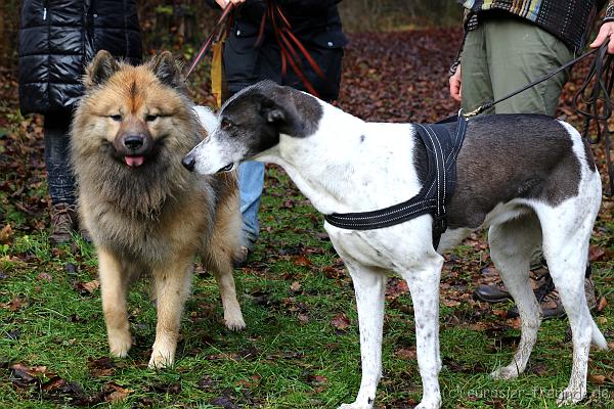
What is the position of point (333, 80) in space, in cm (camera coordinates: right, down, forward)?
(20, -95, 573)

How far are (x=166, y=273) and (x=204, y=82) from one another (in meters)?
10.6

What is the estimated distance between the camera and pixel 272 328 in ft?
15.3

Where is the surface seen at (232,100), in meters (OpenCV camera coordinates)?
(-0.31, -0.44, 3.18)

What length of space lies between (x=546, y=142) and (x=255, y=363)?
187 cm

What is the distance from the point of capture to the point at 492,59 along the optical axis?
14.3ft

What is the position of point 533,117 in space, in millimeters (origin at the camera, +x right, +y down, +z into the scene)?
(1070, -413, 3539)

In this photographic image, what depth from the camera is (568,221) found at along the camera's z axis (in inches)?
134

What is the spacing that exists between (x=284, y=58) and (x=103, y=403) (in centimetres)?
278

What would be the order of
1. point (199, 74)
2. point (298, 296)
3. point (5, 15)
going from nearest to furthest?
1. point (298, 296)
2. point (5, 15)
3. point (199, 74)

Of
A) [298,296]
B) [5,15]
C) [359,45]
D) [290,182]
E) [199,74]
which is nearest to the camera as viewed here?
[298,296]

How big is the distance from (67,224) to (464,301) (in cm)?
324

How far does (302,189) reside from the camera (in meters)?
3.32

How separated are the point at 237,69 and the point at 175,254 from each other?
195 cm

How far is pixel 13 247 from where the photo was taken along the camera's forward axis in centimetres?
586

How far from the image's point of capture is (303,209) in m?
7.66

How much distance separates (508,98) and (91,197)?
7.83 ft

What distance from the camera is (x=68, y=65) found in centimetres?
573

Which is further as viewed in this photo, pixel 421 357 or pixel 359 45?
pixel 359 45

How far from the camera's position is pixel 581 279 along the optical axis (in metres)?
3.49

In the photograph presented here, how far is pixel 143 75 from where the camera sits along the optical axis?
13.2 feet

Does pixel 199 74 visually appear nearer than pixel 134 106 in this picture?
No

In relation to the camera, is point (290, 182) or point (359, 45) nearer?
point (290, 182)
